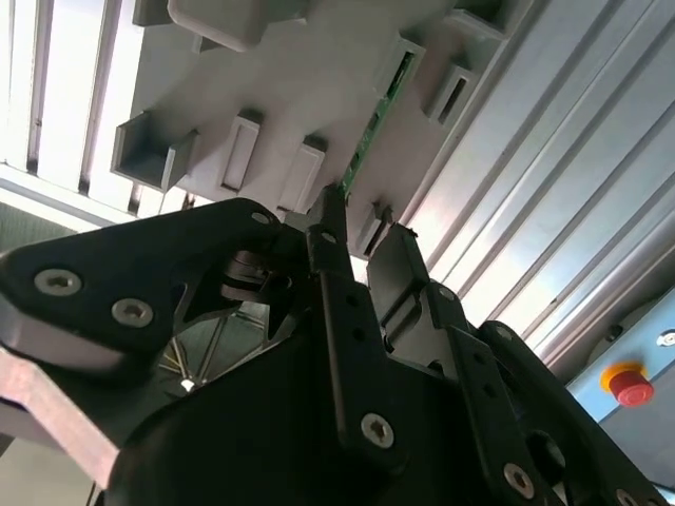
### the red button at (631, 389), width
Report lengths in m. Just the number.
0.027

### Estimate the camera's range to the red button at (631, 389). Report lengths in m. Just the number.
0.332

